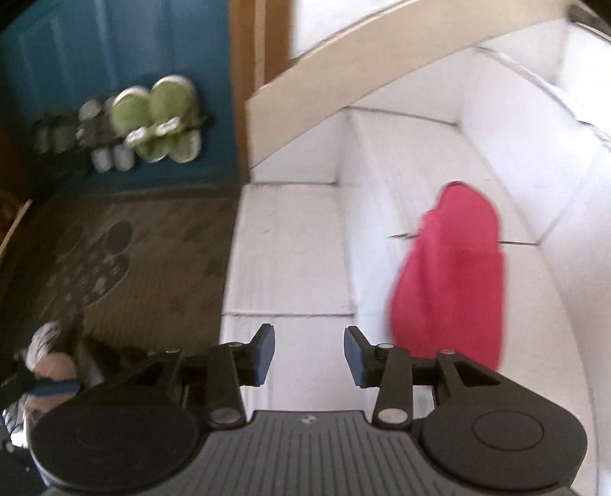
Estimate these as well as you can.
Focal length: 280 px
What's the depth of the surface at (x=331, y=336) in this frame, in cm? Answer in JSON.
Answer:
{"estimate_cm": 42.1}
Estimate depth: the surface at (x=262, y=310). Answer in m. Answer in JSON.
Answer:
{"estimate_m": 0.437}
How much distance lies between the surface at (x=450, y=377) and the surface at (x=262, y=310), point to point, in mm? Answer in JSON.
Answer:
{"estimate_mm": 387}
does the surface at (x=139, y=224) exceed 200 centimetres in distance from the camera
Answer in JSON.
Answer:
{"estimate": false}
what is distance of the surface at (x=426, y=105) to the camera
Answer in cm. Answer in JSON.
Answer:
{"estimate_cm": 42.7}
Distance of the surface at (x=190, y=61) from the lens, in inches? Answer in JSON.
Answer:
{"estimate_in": 20.6}
